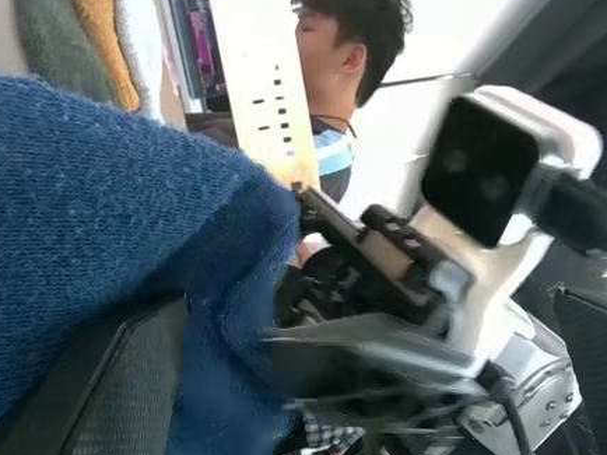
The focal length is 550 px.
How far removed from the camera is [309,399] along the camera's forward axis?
136 mm

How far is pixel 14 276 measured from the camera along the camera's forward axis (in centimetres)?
7.2

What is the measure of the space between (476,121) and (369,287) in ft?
0.206

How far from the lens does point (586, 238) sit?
0.160m

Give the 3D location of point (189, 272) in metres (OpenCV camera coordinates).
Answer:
(-0.021, 0.008, 0.103)

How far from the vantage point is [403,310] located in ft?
0.522

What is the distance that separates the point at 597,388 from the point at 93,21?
198 mm

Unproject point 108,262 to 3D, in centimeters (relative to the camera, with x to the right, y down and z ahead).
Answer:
(-2.9, 0.5, 8.2)

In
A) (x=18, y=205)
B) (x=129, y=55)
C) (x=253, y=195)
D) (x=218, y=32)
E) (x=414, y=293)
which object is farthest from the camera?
(x=218, y=32)

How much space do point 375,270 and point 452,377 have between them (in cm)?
3.9

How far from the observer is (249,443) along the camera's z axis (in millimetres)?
126

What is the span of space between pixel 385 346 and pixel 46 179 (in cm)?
9.5

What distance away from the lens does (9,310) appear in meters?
0.073

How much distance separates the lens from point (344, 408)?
143 mm

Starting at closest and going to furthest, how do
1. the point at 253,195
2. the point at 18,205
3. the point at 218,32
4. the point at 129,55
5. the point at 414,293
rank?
the point at 18,205 → the point at 253,195 → the point at 414,293 → the point at 129,55 → the point at 218,32

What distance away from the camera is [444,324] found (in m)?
0.165

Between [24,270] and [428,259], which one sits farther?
[428,259]

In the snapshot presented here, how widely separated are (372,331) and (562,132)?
0.277 feet

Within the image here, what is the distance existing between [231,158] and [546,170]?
106 millimetres

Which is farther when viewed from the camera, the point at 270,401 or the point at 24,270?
the point at 270,401

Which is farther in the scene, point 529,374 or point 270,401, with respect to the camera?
point 529,374

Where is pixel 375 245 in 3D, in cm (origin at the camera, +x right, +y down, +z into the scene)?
(2.4, 0.6, 17.6)

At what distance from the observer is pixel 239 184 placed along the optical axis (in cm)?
9.8
